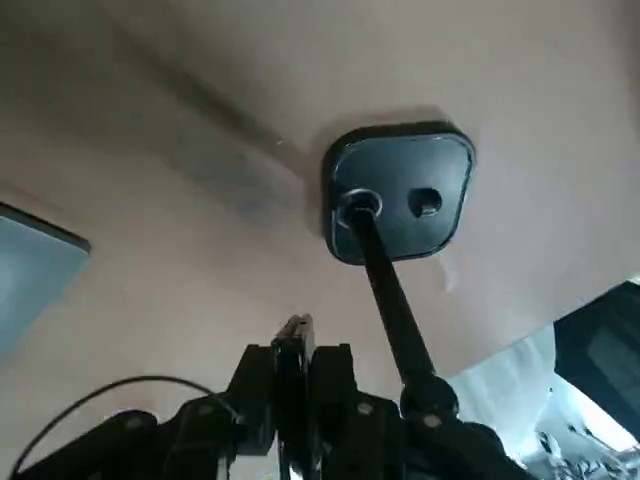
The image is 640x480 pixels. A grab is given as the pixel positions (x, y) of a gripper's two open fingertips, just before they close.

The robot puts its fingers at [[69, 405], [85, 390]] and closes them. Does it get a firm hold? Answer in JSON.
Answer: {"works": false, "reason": "too_narrow"}

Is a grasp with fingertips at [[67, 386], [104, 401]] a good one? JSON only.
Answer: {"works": true}

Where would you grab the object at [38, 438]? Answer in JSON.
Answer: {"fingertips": [[72, 389], [94, 400]]}

